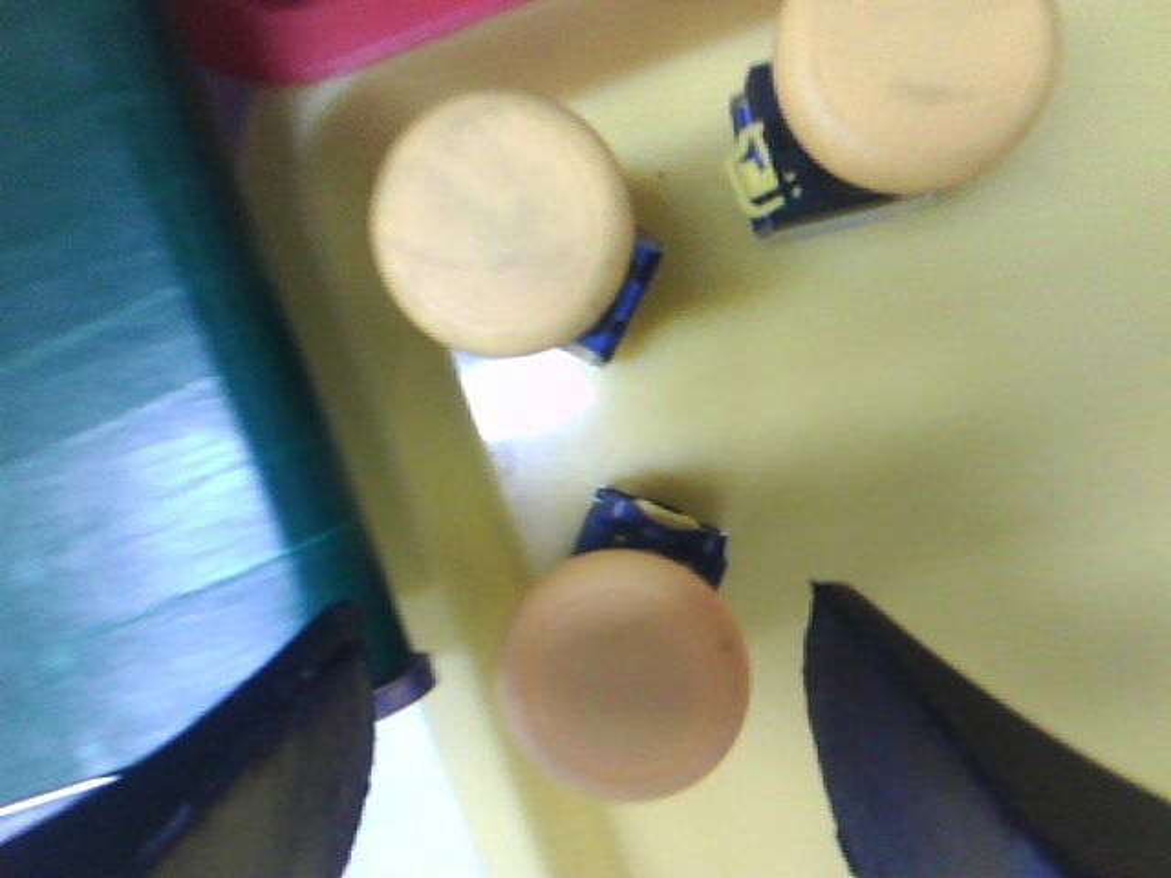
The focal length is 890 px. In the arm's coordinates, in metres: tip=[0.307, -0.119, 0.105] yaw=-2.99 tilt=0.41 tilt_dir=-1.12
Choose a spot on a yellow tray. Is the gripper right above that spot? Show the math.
Yellow tray: pixel (917, 410)
Where the gripper would land: (610, 633)
Gap right in the image ≈ 0.063 m
Gap up in the image ≈ 0.034 m
Image right, in the arm's axes = (cos(yaw), sin(yaw)) = (cos(-2.99), sin(-2.99)) = (-0.989, -0.151)
Image up, in the arm's axes = (-sin(yaw), cos(yaw)) = (0.151, -0.989)
Move = gap right × image right + gap up × image up = 0.063 × (-0.989, -0.151) + 0.034 × (0.151, -0.989) = (-0.057, -0.043) m
Goal = tip + move = (0.307, -0.119) + (-0.057, -0.043) = (0.250, -0.162) m
Length of the move = √((-0.057)² + (-0.043)²) = 0.071 m
Lined up (within 0.02 m)? 0.071 ≥ 0.02, so no
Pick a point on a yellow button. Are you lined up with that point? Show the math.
Yellow button: pixel (502, 214)
Where the gripper would land: (610, 633)
Gap right in the image ≈ -0.014 m
Gap up in the image ≈ 0.064 m
Image right, in the arm's axes = (cos(yaw), sin(yaw)) = (cos(-2.99), sin(-2.99)) = (-0.989, -0.151)
Image up, in the arm's axes = (-sin(yaw), cos(yaw)) = (0.151, -0.989)
Move = gap right × image right + gap up × image up = -0.014 × (-0.989, -0.151) + 0.064 × (0.151, -0.989) = (0.024, -0.061) m
Goal = tip + move = (0.307, -0.119) + (0.024, -0.061) = (0.331, -0.180) m
Length of the move = √(0.024² + (-0.061)²) = 0.066 m
Lined up (within 0.02 m)? 0.066 ≥ 0.02, so no
